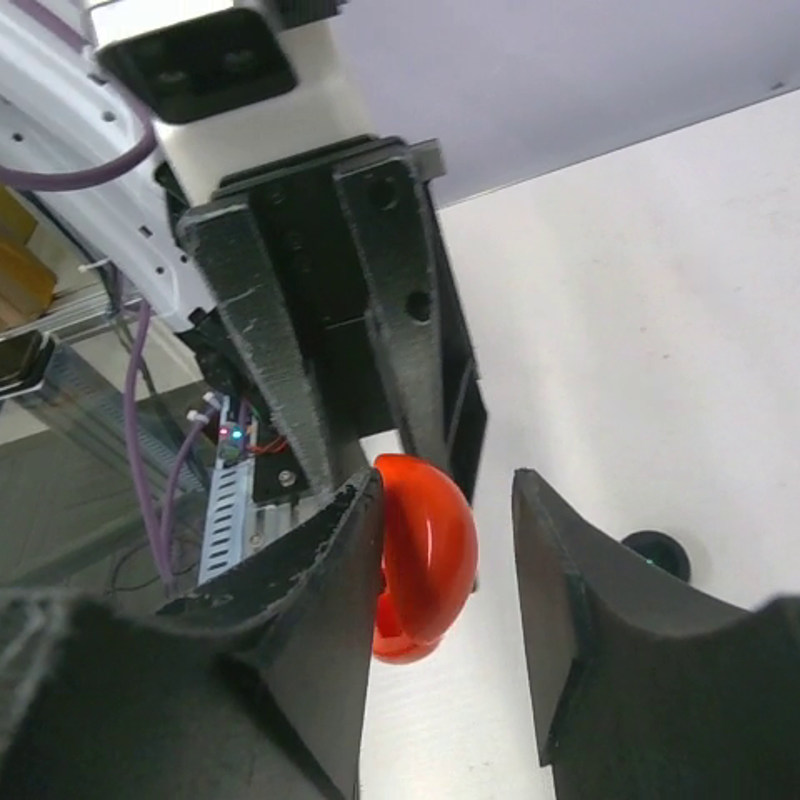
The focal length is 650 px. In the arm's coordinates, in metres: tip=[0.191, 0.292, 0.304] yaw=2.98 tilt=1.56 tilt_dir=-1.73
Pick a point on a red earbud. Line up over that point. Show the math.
Red earbud: pixel (429, 545)
Where the gripper would land: (454, 489)
Gap right in the image ~ -0.006 m
Gap up in the image ~ -0.013 m
Image right, in the arm's axes = (cos(yaw), sin(yaw)) = (cos(2.98), sin(2.98)) = (-0.987, 0.161)
Image up, in the arm's axes = (-sin(yaw), cos(yaw)) = (-0.161, -0.987)
Move = gap right * image right + gap up * image up = -0.006 * (-0.987, 0.161) + (-0.013) * (-0.161, -0.987) = (0.008, 0.012) m
New position = tip + move = (0.191, 0.292) + (0.008, 0.012) = (0.199, 0.304) m
Length of the move = sqrt(0.008**2 + 0.012**2) = 0.014 m
Already lined up (within 0.02 m)? 0.014 < 0.02, so yes
